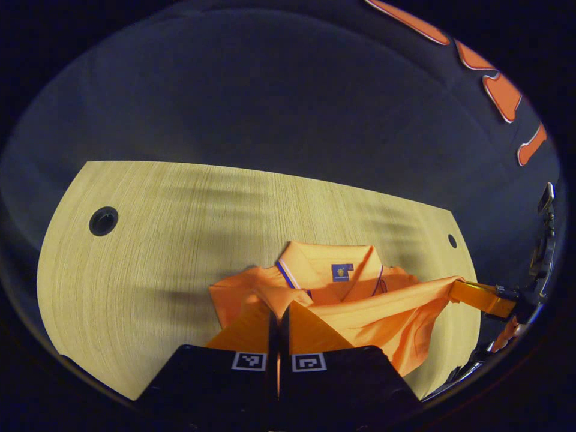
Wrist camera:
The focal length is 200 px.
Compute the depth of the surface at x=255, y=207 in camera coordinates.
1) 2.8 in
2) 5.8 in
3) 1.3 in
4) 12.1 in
4
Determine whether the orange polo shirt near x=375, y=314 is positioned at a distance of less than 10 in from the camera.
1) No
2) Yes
2
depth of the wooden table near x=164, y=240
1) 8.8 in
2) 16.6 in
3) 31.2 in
1
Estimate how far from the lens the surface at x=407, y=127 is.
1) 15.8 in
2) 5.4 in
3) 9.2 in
3
